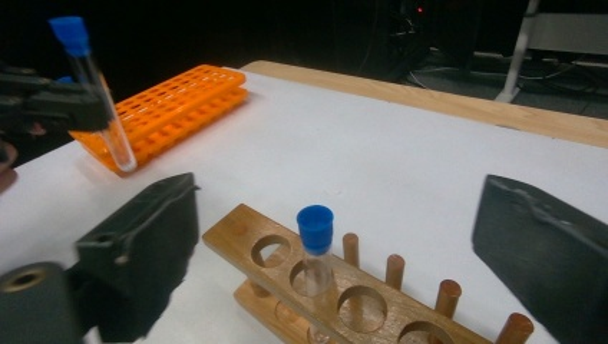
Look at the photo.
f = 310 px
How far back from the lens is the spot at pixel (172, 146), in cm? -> about 44.8 centimetres
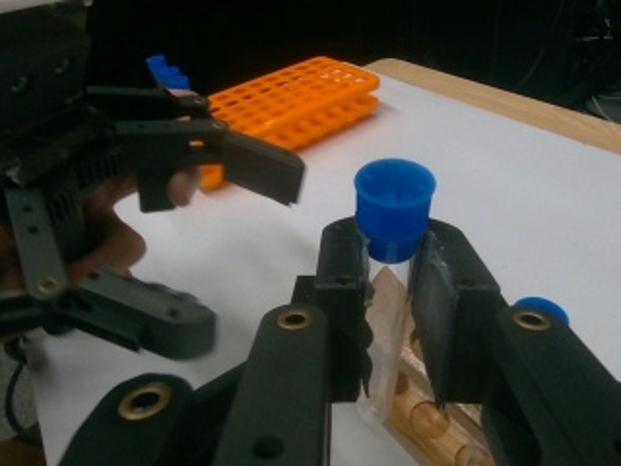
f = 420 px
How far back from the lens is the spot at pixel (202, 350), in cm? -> about 13.5 centimetres
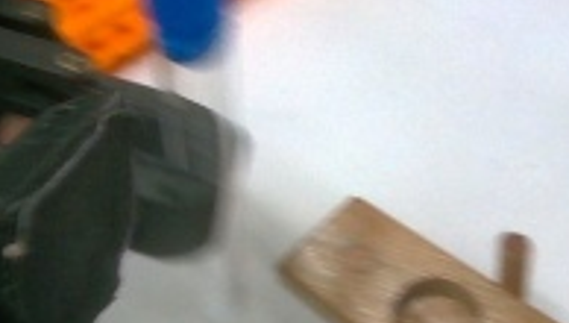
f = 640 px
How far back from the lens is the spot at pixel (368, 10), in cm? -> about 42.5 centimetres
